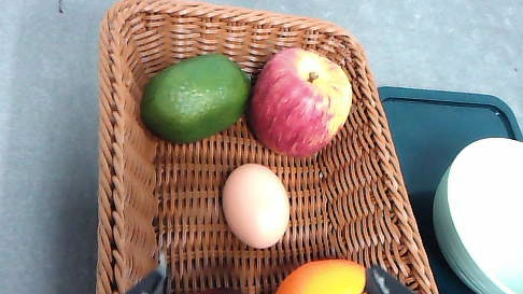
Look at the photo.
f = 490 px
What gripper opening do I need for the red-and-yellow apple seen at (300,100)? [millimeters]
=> Something like 68 mm.
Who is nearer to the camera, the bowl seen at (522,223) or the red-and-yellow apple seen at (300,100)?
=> The closer one is the red-and-yellow apple.
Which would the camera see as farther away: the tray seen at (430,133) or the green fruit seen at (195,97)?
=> It's the tray.
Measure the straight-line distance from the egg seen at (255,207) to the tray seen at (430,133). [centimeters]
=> Somewhere around 22.2 cm.
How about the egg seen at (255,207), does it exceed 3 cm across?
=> yes
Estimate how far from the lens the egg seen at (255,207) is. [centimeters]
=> About 31.1 cm.
